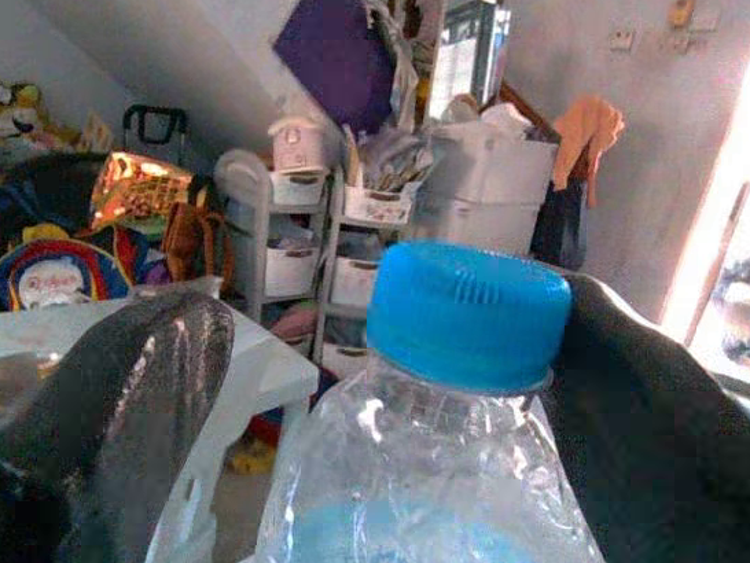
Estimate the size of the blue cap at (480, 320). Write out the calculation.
Actual span ~ 2.9 cm
Edges: (373, 294), (560, 341)
Apparent span = sqrt((560 - 373)**2 + (341 - 294)**2) = 193 px
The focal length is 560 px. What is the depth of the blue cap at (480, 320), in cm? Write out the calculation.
Distance from the camera = focal length * actual span / apparent span = 560 * 2.9 / 193 = 8.4 cm
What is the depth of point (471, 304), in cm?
7.8
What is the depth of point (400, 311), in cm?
8.4
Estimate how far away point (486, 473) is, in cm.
10.1
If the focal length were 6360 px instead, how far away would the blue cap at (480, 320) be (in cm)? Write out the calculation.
Distance from the camera = focal length * actual span / apparent span = 6360 * 2.9 / 193 = 95.6 cm
